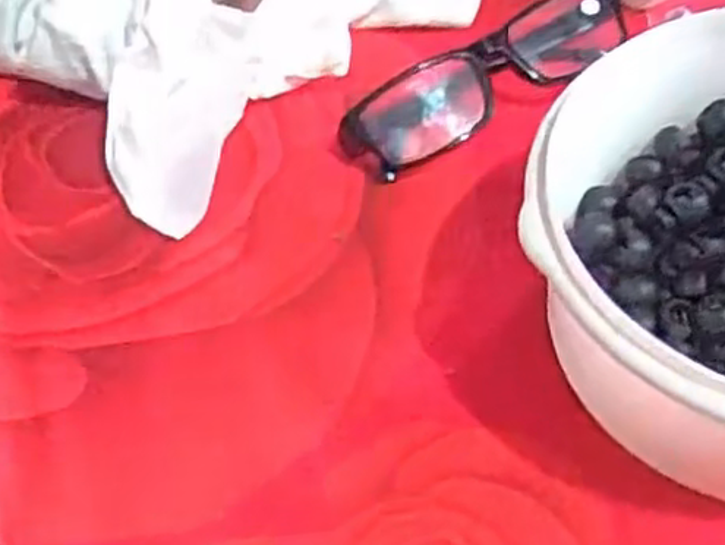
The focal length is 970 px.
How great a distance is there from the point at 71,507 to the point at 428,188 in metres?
0.181

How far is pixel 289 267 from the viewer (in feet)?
1.220

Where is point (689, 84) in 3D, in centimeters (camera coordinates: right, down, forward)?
(11.6, -6.7, 34.6)

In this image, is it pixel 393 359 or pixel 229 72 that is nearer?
pixel 393 359

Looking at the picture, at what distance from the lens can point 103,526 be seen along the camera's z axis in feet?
1.018

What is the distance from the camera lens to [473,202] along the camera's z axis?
1.265ft

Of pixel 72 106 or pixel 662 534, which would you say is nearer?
pixel 662 534

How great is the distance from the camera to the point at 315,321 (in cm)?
35.8

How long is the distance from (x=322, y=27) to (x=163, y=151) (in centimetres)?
8.7

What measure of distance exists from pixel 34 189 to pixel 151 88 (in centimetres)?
6.3

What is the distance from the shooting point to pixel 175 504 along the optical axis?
1.033ft

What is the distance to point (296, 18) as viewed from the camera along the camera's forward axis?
0.414m

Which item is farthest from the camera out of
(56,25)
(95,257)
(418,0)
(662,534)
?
(418,0)

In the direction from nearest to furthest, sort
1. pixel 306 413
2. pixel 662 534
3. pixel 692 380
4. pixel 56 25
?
1. pixel 692 380
2. pixel 662 534
3. pixel 306 413
4. pixel 56 25

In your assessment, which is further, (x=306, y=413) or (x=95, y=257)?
(x=95, y=257)

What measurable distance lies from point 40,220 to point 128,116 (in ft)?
0.178

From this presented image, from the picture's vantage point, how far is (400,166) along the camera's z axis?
397mm

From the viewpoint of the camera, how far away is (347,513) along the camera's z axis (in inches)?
12.19

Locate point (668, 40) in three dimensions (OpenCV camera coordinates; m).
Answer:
(0.104, -0.079, 0.332)

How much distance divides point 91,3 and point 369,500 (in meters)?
0.245

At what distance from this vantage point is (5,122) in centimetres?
42.9

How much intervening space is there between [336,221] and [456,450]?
0.363 feet

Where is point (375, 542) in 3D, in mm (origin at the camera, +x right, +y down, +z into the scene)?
(4, 85, 304)
